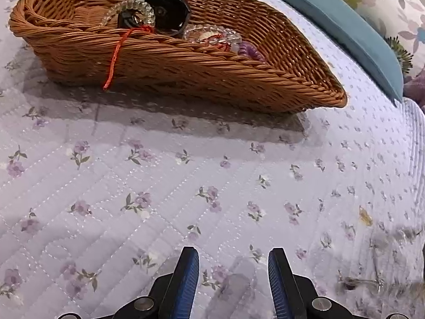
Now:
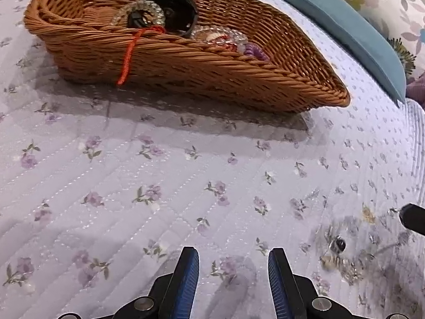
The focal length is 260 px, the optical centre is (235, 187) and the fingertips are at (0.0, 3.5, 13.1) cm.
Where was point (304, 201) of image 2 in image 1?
[300, 205]
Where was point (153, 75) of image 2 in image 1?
[143, 76]
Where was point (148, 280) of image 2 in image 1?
[140, 288]
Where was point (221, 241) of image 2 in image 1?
[213, 249]
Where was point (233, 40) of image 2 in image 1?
[226, 40]
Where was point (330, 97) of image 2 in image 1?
[327, 97]
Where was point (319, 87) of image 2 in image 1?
[315, 87]
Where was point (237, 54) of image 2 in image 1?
[231, 54]
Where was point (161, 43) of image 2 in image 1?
[150, 43]
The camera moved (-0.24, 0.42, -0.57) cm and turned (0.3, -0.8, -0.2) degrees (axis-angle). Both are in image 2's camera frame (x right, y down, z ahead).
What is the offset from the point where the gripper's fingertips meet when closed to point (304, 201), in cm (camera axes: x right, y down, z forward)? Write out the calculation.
Same point in image 1: (300, 205)
Lens distortion: small
Without the rotation = (300, 205) rotated by (-0.3, 0.8, 0.2) degrees = (304, 207)
Shift in y = 207 - 201 = 6 px, too small to triangulate
Estimated depth ~ 20.4 cm
Right of the camera = (x - centre x) * depth / focal length = (304 - 235) * 20.4 / 260 = 5.4 cm
Down from the camera = (y - centre y) * depth / focal length = (201 - 187) * 20.4 / 260 = 1.1 cm
From the fingertips = (right, down, depth) - fingertips = (5.4, 1.1, 20.4) - (0.0, 3.5, 13.1) = (5.4, -2.4, 7.3) cm
Between the fingers? no
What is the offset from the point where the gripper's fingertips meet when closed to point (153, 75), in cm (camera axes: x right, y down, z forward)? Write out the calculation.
Same point in image 1: (143, 76)
Lens distortion: too large to triangulate
Estimated depth ~ 16.2 cm
Right of the camera ~ -5.8 cm
Down from the camera ~ -7.8 cm
From the fingertips = (right, down, depth) - fingertips = (-5.8, -7.8, 16.2) - (0.0, 3.5, 13.1) = (-5.8, -11.3, 3.1) cm
Between the fingers? no
